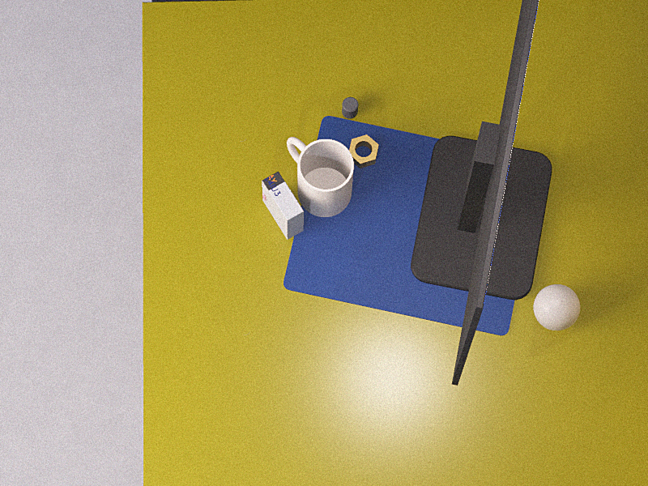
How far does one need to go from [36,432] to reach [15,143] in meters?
0.56

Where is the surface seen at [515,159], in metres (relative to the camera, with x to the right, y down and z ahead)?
(0.269, -0.117, 2.704)

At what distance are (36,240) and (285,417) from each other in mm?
1093

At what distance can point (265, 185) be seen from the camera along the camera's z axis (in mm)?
2610

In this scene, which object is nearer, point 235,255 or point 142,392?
point 235,255

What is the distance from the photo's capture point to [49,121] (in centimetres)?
362.2

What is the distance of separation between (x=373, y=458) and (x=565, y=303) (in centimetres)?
33.2

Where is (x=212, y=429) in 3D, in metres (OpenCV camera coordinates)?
(-0.150, 0.251, 2.589)

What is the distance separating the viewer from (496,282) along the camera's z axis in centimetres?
264.7

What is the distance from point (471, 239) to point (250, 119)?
358 millimetres

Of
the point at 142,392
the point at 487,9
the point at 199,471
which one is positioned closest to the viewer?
the point at 199,471

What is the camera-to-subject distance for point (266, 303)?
264.6 cm

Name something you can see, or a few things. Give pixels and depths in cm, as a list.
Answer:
- box (283, 205): 260.0 cm
- cylinder (350, 108): 270.7 cm

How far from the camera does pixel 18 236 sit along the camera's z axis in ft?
11.65

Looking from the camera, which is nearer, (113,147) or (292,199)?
(292,199)

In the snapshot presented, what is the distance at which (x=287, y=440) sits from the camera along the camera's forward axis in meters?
2.59

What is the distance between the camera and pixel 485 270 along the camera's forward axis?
2.14 m

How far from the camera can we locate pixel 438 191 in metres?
2.69
